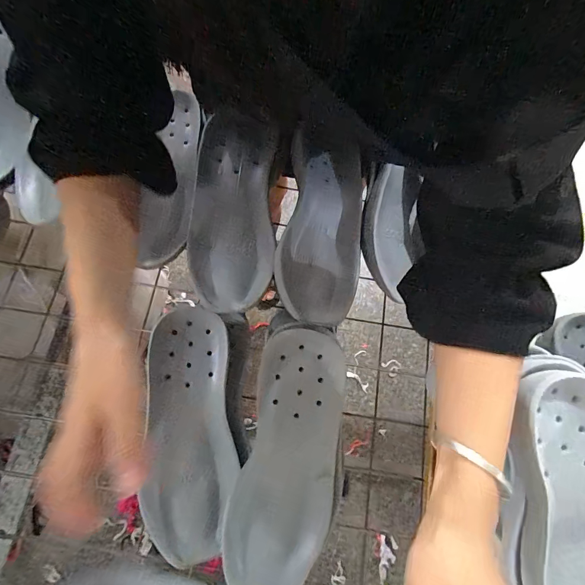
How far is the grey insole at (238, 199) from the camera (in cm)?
44.6
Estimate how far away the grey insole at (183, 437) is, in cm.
40.6
